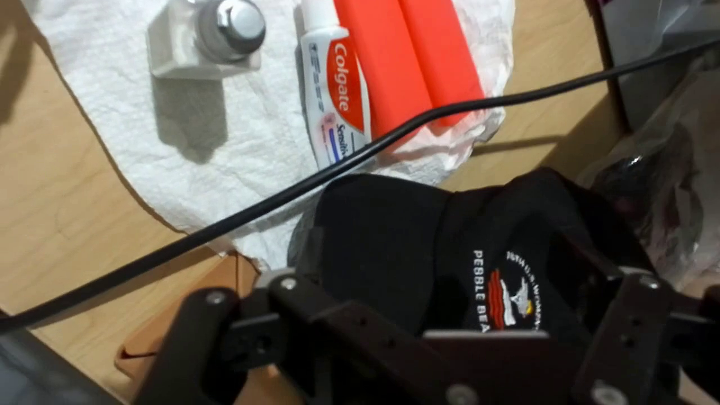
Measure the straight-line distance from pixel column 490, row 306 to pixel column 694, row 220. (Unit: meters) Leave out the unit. 0.381
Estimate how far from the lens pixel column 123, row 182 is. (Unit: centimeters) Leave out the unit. 18.2
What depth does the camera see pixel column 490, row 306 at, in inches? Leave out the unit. 8.5
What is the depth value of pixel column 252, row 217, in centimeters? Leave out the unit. 18.2
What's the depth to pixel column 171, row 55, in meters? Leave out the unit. 0.145
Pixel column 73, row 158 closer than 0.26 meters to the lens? Yes
